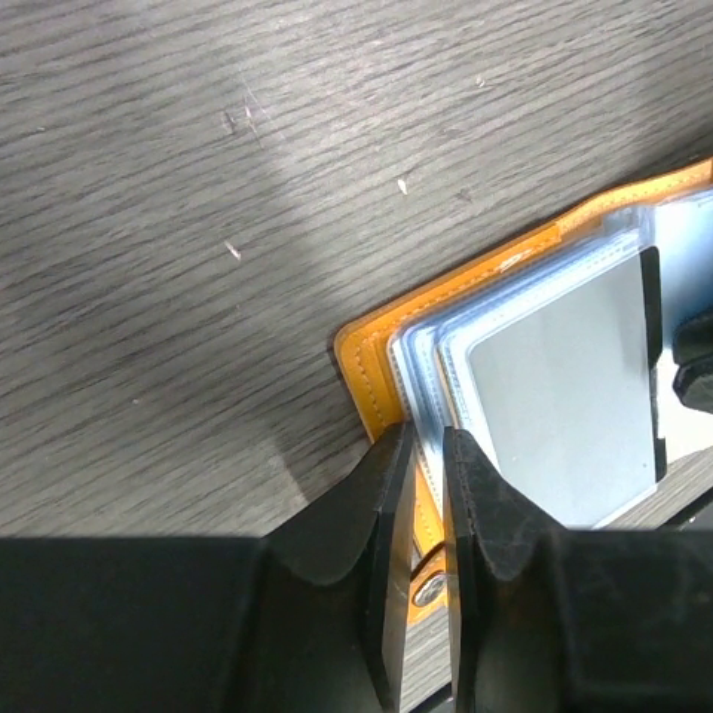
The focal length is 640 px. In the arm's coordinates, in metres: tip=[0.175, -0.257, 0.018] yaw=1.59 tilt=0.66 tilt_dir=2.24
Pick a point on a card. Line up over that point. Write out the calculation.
Card: at (565, 388)
Where the gripper would land: (408, 423)
Offset right in the image ≈ 0.035 m
Offset up in the image ≈ 0.006 m
Image right, in the arm's axes = (cos(yaw), sin(yaw)) = (cos(1.59), sin(1.59)) = (-0.019, 1.000)
Image up, in the arm's axes = (-sin(yaw), cos(yaw)) = (-1.000, -0.019)
Move = offset right × image right + offset up × image up = 0.035 × (-0.019, 1.000) + 0.006 × (-1.000, -0.019) = (-0.007, 0.035) m
Target = tip + move = (0.175, -0.257) + (-0.007, 0.035) = (0.168, -0.222) m
Distance to move = √((-0.007)² + 0.035²) = 0.036 m
Lined up before the move (within 0.02 m)? 0.036 ≥ 0.02, so no
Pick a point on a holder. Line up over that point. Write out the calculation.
Holder: at (504, 277)
Where the gripper would land: (408, 423)
Offset right in the image ≈ 0.022 m
Offset up in the image ≈ 0.036 m
Image right, in the arm's axes = (cos(yaw), sin(yaw)) = (cos(1.59), sin(1.59)) = (-0.019, 1.000)
Image up, in the arm's axes = (-sin(yaw), cos(yaw)) = (-1.000, -0.019)
Move = offset right × image right + offset up × image up = 0.022 × (-0.019, 1.000) + 0.036 × (-1.000, -0.019) = (-0.036, 0.021) m
Target = tip + move = (0.175, -0.257) + (-0.036, 0.021) = (0.139, -0.236) m
Distance to move = √((-0.036)² + 0.021²) = 0.042 m
Lined up before the move (within 0.02 m)? 0.042 ≥ 0.02, so no
